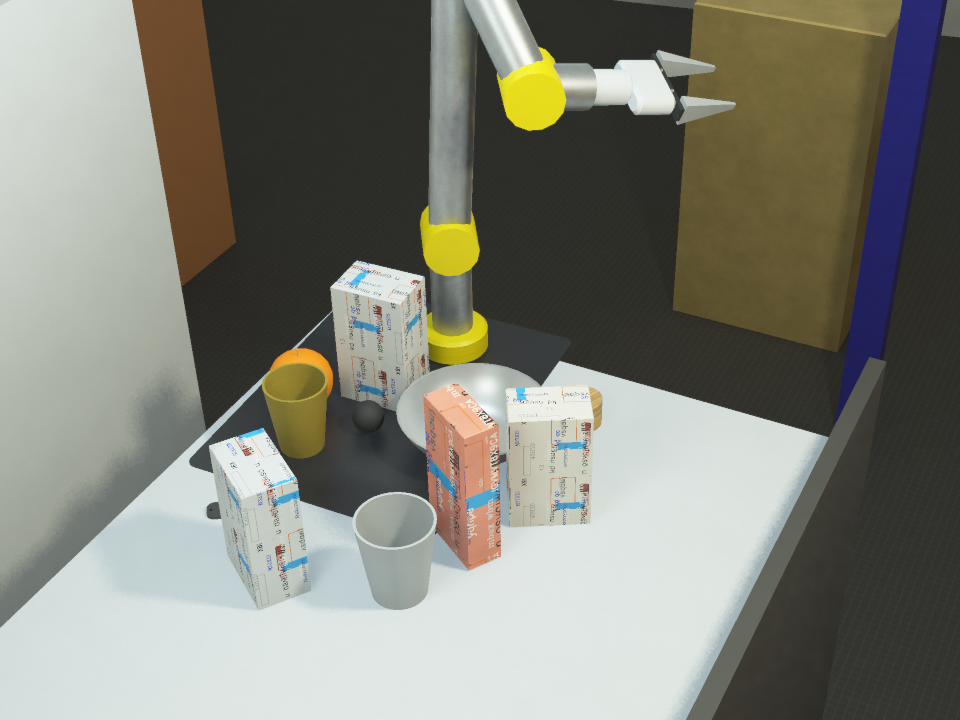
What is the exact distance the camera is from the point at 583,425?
1.548m

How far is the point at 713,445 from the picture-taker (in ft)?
5.707

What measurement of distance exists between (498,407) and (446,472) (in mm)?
262

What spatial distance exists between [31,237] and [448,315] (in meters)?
0.545

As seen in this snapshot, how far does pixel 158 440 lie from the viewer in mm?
2229

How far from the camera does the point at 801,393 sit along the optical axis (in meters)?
3.070

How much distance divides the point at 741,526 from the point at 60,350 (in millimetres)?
950

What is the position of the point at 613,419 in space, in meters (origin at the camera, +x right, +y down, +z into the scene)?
(0.165, 0.073, 1.784)

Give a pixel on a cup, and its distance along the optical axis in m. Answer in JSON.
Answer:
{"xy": [397, 566], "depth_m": 1.481}

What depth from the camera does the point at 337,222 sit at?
3.683 meters

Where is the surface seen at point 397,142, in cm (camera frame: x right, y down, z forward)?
(-23.0, -60.6, 402.6)

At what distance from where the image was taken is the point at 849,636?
8.248 ft

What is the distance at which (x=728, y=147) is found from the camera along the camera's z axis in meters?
3.028

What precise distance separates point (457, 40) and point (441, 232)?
0.246m

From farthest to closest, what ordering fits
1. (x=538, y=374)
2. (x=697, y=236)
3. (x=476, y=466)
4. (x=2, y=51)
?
(x=697, y=236)
(x=538, y=374)
(x=2, y=51)
(x=476, y=466)

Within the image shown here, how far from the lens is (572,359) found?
3186mm

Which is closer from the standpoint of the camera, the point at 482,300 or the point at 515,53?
the point at 515,53

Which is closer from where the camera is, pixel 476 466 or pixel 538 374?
pixel 476 466
